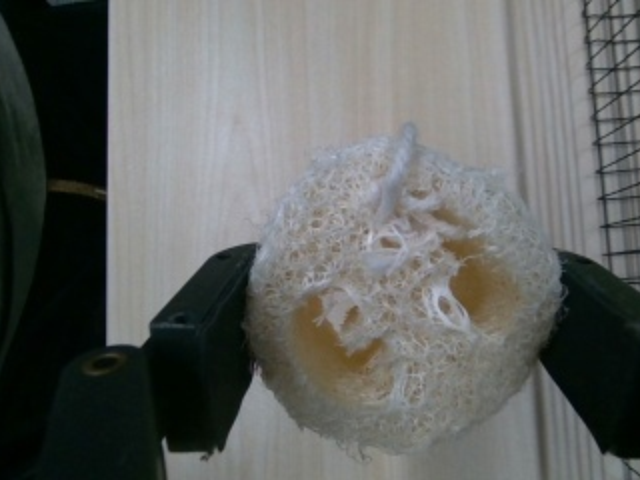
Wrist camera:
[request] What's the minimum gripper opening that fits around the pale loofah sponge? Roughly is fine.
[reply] 5 cm
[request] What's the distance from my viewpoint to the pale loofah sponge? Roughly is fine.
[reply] 7 cm
